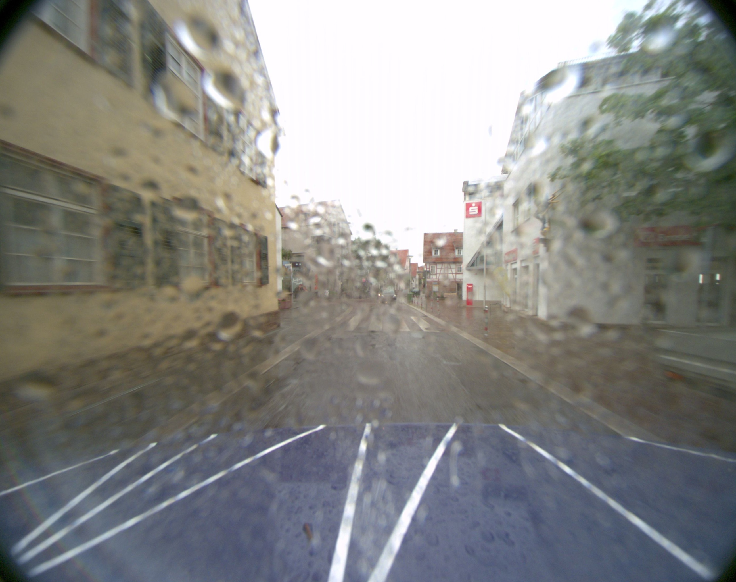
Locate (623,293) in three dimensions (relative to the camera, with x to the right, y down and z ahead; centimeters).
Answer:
(898, -2, 912)

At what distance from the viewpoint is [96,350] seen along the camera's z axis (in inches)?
138

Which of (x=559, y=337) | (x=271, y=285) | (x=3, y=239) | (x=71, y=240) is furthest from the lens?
(x=559, y=337)

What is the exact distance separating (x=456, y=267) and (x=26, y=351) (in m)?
40.3

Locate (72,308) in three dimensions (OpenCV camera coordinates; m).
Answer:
(-3.72, 0.19, 3.24)

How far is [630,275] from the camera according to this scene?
356 inches

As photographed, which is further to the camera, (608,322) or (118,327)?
(608,322)

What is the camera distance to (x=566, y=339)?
958 centimetres

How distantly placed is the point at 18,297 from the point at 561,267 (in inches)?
510

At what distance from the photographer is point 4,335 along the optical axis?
267cm

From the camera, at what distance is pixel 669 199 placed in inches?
274

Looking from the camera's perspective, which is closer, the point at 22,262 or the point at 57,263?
the point at 22,262

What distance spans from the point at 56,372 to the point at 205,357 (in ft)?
8.14

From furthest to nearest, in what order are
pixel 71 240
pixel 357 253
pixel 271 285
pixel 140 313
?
1. pixel 357 253
2. pixel 271 285
3. pixel 140 313
4. pixel 71 240

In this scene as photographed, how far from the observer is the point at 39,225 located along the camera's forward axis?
336cm

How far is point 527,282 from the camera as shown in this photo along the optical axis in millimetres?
13351

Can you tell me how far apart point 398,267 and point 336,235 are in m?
39.7

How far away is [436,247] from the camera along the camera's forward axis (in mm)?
39608

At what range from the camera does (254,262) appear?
7.85m

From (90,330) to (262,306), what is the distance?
4682 millimetres

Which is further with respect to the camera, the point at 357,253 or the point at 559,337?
the point at 357,253

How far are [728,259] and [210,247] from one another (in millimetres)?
15420

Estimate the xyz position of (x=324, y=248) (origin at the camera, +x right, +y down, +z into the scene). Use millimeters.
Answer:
(-6955, -7012, 39755)
